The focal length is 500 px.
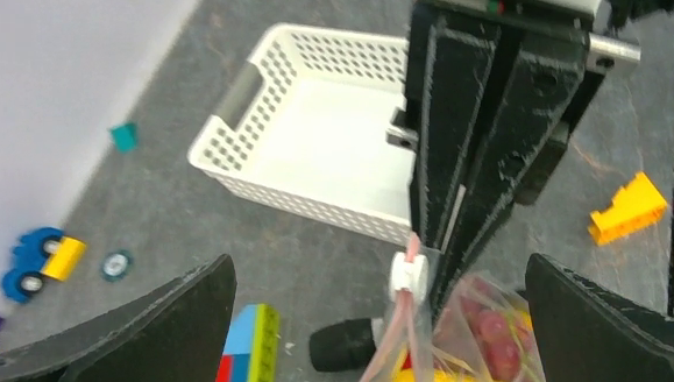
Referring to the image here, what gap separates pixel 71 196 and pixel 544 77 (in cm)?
69.4

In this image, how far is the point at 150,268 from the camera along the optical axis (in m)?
0.60

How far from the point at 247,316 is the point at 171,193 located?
231 mm

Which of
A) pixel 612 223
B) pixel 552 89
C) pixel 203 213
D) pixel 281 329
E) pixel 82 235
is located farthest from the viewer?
pixel 82 235

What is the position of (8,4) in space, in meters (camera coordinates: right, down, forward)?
(-0.382, -0.218, 0.629)

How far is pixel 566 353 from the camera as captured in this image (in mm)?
108

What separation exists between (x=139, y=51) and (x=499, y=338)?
678 millimetres

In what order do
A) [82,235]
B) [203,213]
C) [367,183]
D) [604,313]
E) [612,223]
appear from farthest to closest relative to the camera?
[82,235]
[203,213]
[367,183]
[612,223]
[604,313]

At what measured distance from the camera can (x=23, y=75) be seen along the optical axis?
654 mm

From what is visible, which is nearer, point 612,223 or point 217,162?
point 612,223

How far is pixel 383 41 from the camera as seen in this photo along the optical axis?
55.4 centimetres

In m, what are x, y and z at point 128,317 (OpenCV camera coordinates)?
(-0.039, 0.024, 0.098)

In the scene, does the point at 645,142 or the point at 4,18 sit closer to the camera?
the point at 645,142

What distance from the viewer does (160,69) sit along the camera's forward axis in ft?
2.60

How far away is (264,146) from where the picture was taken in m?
0.63

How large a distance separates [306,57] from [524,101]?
0.51 metres

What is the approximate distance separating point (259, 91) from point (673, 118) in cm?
46.0

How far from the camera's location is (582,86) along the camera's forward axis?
18.4cm

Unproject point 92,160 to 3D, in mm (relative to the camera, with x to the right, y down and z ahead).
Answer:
(-335, -42, 730)

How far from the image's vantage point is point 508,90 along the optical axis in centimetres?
16.3

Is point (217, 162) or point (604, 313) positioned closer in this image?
point (604, 313)

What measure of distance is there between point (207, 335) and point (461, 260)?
0.10 meters

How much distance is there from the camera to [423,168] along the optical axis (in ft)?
0.62
